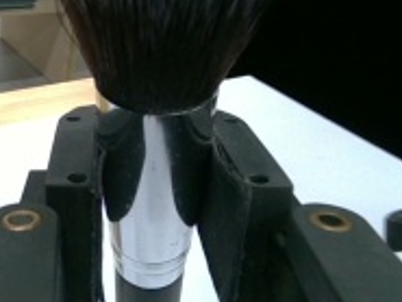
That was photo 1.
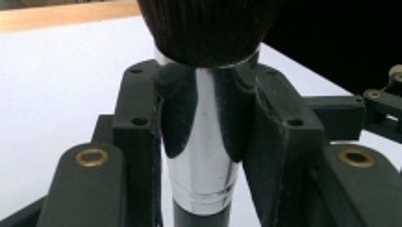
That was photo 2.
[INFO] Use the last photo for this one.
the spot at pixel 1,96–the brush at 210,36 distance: 29.6 centimeters
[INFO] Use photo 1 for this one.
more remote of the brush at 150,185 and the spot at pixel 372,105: The spot at pixel 372,105
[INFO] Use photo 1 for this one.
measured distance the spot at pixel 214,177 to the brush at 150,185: 1.2 centimeters
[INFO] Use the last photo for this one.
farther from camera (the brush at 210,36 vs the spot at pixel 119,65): The spot at pixel 119,65
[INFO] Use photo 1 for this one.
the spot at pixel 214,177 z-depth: 9.3 centimeters
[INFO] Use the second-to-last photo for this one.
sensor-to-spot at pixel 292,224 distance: 7.6 centimeters
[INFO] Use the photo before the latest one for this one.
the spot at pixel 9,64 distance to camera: 184.3 centimeters
